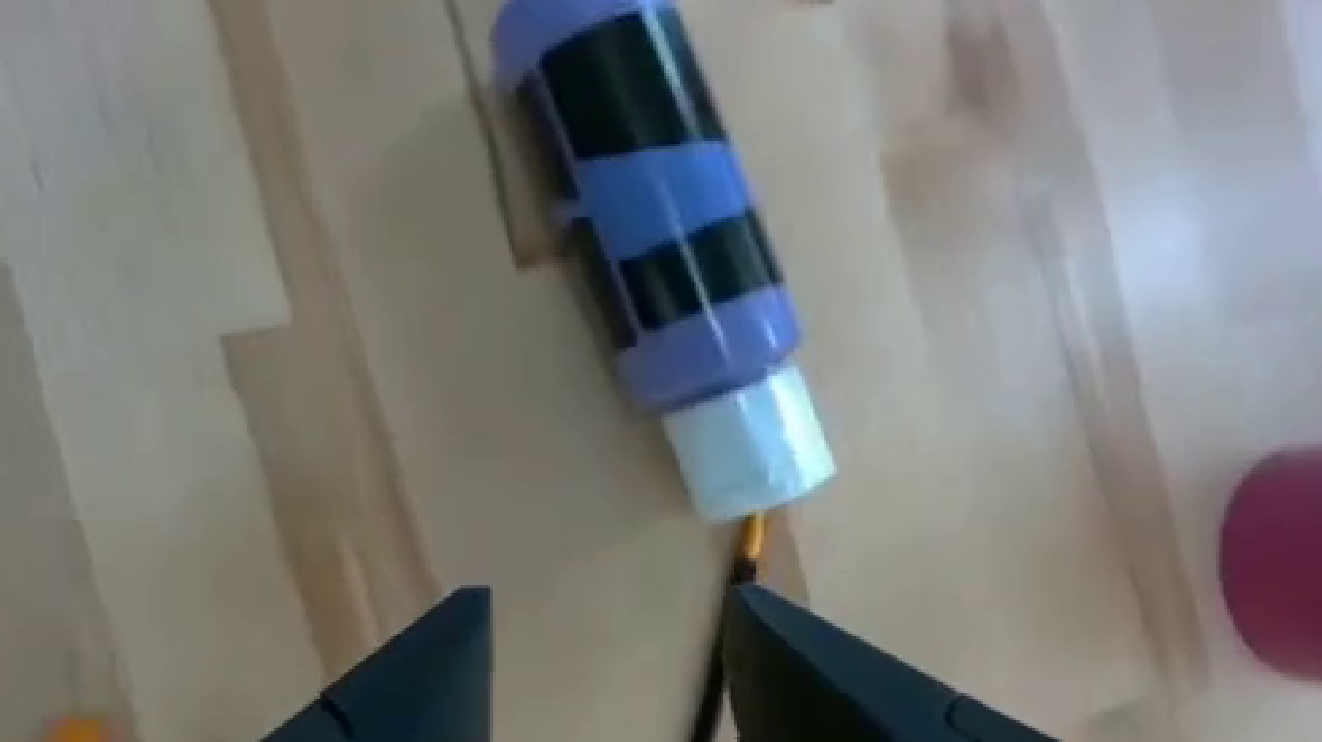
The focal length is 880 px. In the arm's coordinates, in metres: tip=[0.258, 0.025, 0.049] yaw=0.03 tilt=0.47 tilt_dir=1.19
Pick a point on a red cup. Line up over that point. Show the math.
Red cup: at (1317, 559)
Going straight down, the gripper lands at: (536, 597)
Offset right in the image ≈ 0.175 m
Offset up in the image ≈ 0.007 m
Image right, in the arm's axes = (cos(yaw), sin(yaw)) = (cos(0.03), sin(0.03)) = (1.000, 0.030)
Image up, in the arm's axes = (-sin(yaw), cos(yaw)) = (-0.030, 1.000)
Move = offset right × image right + offset up × image up = 0.175 × (1.000, 0.030) + 0.007 × (-0.030, 1.000) = (0.175, 0.012) m
Goal = tip + move = (0.258, 0.025) + (0.175, 0.012) = (0.433, 0.037) m
Distance to move = √(0.175² + 0.012²) = 0.175 m
Lined up before moving (within 0.02 m)? 0.175 ≥ 0.02, so no
